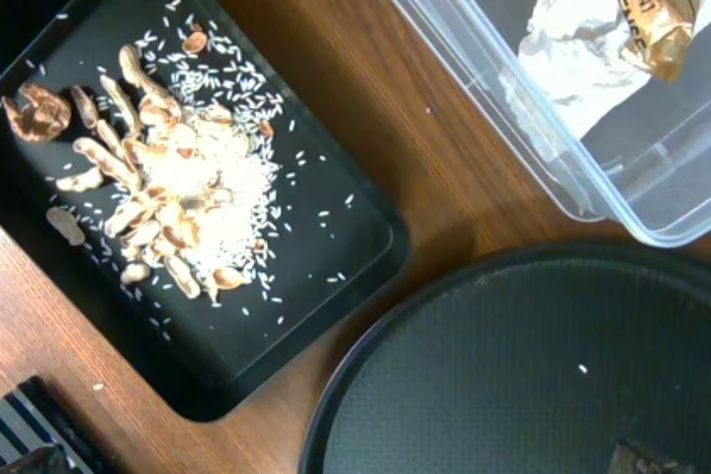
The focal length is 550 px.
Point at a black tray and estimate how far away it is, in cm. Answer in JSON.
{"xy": [225, 351], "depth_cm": 37.9}
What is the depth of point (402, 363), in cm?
37.2
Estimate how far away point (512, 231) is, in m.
0.35
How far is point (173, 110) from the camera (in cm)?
34.8
